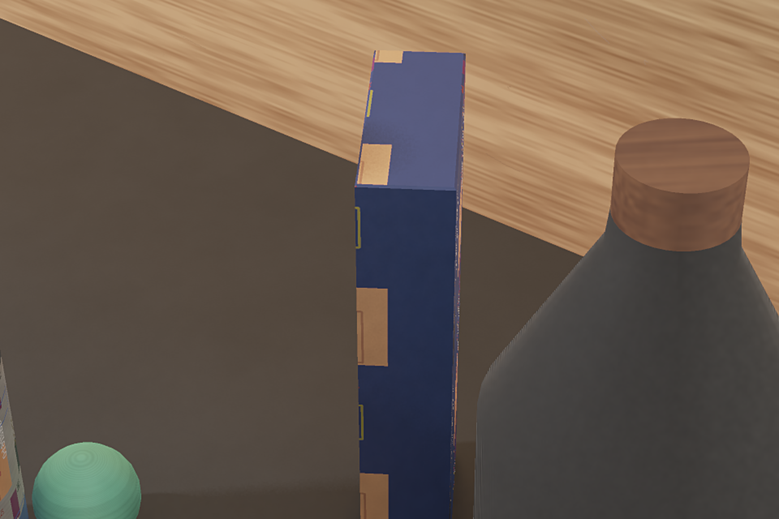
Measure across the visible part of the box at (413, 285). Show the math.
Physical size ≈ 3.5 cm
Opposite edges: (356, 284), (459, 286)
Size in the image = √((459 − 356)² + (286 − 284)²) = 103 px
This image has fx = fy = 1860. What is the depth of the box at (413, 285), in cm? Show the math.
Depth = focal length × physical size / size in the image = 1860 × 3.5 / 103 = 63.2 cm
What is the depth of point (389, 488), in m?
0.687
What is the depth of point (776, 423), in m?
0.434
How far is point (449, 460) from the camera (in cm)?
67.6
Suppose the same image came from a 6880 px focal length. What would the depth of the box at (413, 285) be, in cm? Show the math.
Depth = focal length × physical size / size in the image = 6880 × 3.5 / 103 = 233.8 cm
